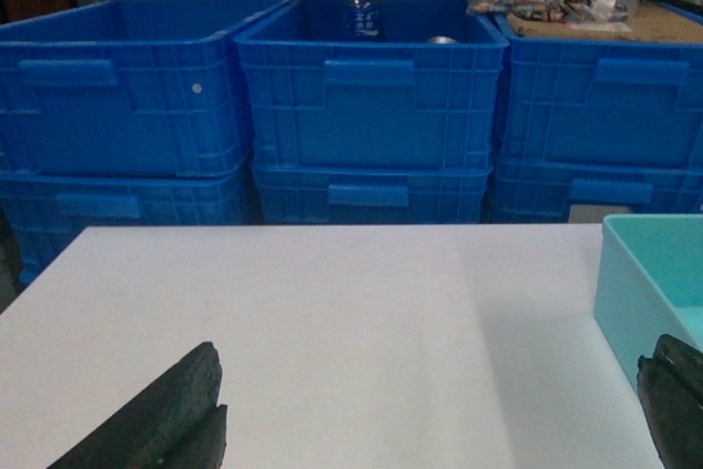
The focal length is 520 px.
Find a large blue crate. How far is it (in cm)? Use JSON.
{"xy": [403, 102], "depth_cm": 60.8}
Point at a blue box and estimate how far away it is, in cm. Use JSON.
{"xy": [578, 102], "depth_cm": 63.9}
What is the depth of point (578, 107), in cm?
64.2
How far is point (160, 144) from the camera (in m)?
0.60
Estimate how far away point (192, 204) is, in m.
0.63
